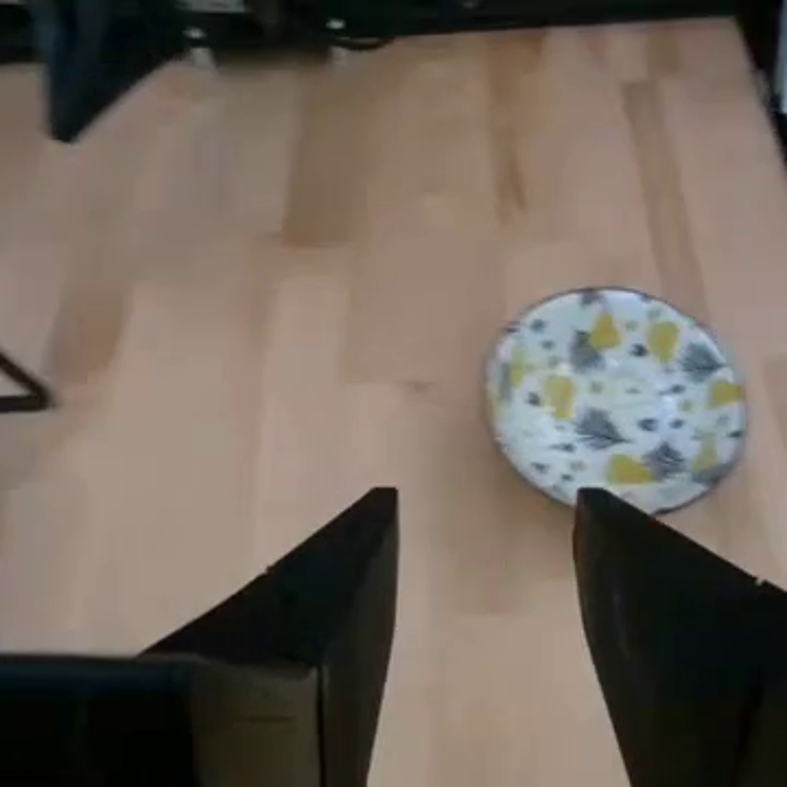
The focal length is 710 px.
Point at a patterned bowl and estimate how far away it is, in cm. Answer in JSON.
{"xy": [617, 414], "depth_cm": 37.9}
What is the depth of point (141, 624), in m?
0.361
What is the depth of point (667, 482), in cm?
34.3
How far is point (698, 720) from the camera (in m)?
0.067
